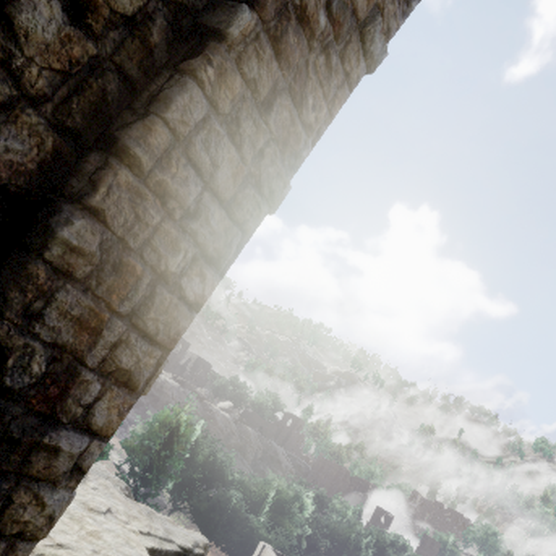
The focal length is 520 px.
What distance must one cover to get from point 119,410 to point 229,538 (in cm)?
5956

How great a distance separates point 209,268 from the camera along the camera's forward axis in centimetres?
386

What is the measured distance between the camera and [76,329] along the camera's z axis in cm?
317

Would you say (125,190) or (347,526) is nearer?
(125,190)

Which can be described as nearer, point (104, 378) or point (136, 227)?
point (136, 227)

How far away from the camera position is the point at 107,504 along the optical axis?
1361cm

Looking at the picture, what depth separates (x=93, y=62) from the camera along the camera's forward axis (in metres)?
3.01

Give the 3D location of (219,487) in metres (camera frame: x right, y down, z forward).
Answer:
(-5.73, 22.37, 57.76)

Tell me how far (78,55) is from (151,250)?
3.69 feet

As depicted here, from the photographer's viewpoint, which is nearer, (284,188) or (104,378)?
(104,378)

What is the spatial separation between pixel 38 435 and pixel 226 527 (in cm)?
6359

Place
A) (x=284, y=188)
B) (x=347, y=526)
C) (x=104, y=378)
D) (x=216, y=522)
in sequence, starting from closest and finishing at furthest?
(x=104, y=378), (x=284, y=188), (x=216, y=522), (x=347, y=526)

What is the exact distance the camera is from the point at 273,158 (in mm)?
3997

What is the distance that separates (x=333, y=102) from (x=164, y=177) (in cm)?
181

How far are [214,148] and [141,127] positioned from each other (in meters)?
0.54

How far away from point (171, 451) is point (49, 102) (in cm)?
4182

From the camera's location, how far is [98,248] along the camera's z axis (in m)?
3.09

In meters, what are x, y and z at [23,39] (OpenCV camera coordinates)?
(-1.18, -1.14, 2.72)

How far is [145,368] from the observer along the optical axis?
3.70 metres

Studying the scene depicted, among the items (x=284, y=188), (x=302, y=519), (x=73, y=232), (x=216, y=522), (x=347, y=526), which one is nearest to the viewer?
(x=73, y=232)

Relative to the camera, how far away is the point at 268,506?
61388 mm

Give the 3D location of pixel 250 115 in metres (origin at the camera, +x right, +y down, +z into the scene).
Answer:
(-0.16, -1.12, 3.65)

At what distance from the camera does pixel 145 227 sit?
3288mm
